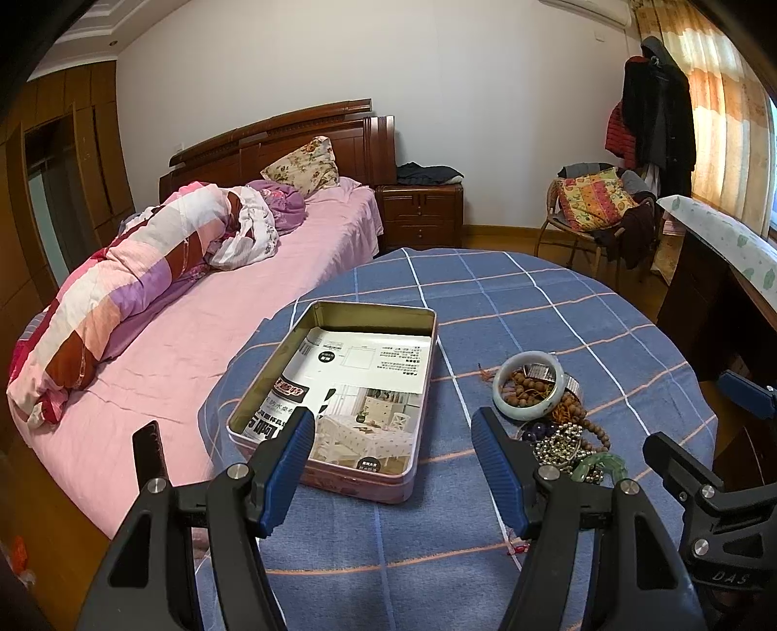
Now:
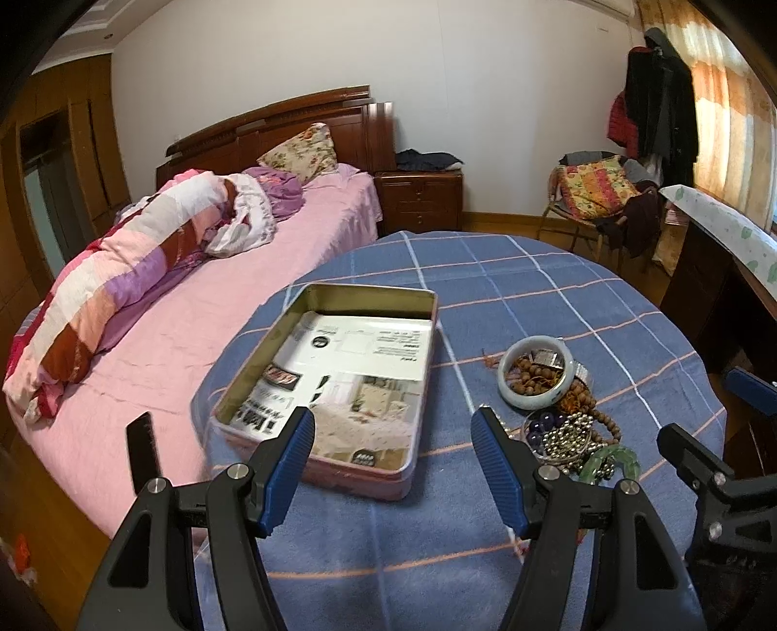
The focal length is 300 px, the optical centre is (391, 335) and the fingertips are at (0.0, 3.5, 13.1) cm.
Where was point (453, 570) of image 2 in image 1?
[450, 567]
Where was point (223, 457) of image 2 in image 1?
[229, 463]
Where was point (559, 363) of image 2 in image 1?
[551, 376]
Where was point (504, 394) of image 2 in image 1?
[498, 406]
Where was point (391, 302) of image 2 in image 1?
[393, 319]
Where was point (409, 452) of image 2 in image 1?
[410, 459]
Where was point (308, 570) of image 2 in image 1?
[316, 567]
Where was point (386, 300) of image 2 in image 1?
[388, 317]
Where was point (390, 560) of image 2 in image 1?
[392, 557]
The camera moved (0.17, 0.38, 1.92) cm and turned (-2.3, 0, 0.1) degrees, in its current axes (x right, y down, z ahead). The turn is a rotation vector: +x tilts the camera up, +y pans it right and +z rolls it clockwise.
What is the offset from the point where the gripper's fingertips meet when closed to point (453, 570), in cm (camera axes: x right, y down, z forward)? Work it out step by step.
In image 1: (450, 567)
Lens distortion: significant, but it mostly cancels in the depth
Without the rotation = (450, 567) rotated by (2.3, 0, -0.1) degrees = (449, 548)
Disparity in y = 548 - 570 = -22 px
Pixels from centre = 548 - 335 = 213 px
Depth = (focal length · move down - pixels from centre · move ahead) / disparity = (300 · 0.38 - 213 · 1.92) / (-22) = (114 - 408.96) / (-22) = -294.96 / (-22) = 13.4 cm
Right of the camera ≈ 3.7 cm
Down from the camera ≈ 13.9 cm
Offset = (right, down, depth) - fingertips = (3.7, 13.9, 13.4) - (0.0, 3.5, 13.1) = (3.7, 10.4, 0.3) cm
If I closed now, would that point be between the fingertips? no
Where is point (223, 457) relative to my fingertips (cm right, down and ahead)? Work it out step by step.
In image 1: (229, 463)
Lens distortion: too large to triangulate
Estimated depth ≈ 20.6 cm
Right of the camera ≈ -14.0 cm
Down from the camera ≈ 10.2 cm
Offset = (right, down, depth) - fingertips = (-14.0, 10.2, 20.6) - (0.0, 3.5, 13.1) = (-14.0, 6.7, 7.5) cm
If I closed now, would that point be between the fingertips? no
